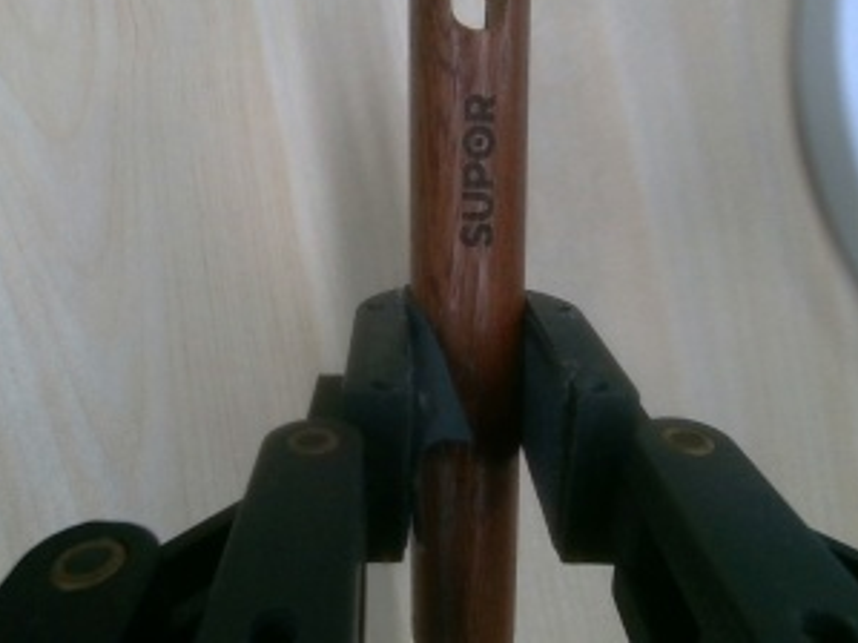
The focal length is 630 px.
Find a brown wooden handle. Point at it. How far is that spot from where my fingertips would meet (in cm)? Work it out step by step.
Where the fingertips would meet: pixel (452, 334), depth ~ 11.2 cm
Brown wooden handle: pixel (469, 61), depth ~ 8.2 cm
Forward = object depth - fingertip depth = 8.2 - 11.2 = -3.0 cm
Right of the fingertips ~ 0.0 cm
Down from the fingertips ~ -3.8 cm
Straight-line distance = sqrt(forward**2 + right**2 + down**2) = sqrt((-3.0)**2 + 0.0**2 + (-3.8)**2) = 4.8 cm
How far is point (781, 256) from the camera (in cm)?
14.8
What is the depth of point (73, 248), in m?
0.140
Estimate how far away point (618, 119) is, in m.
0.146
